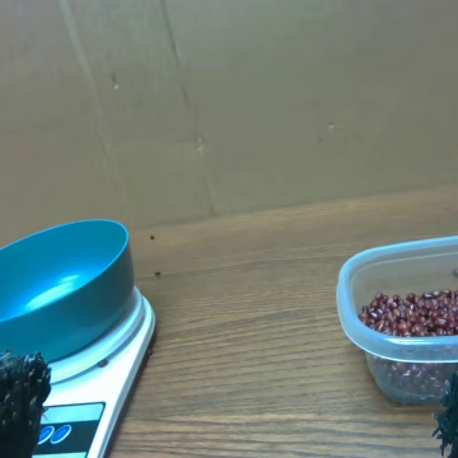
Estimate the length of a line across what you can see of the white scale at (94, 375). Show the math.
Real span ≈ 6.7 cm
Edge pixels: (56, 361), (130, 391)
Span in pixels = √((130 − 56)² + (391 − 361)²) = 80 px
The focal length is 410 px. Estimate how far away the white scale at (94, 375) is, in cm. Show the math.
Depth = focal length × real span / span in pixels = 410 × 6.7 / 80 = 34.3 cm
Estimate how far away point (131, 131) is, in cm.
60.6
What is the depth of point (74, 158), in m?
0.634
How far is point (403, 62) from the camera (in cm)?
52.4
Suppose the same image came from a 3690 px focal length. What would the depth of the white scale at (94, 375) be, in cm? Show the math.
Depth = focal length × real span / span in pixels = 3690 × 6.7 / 80 = 309.0 cm
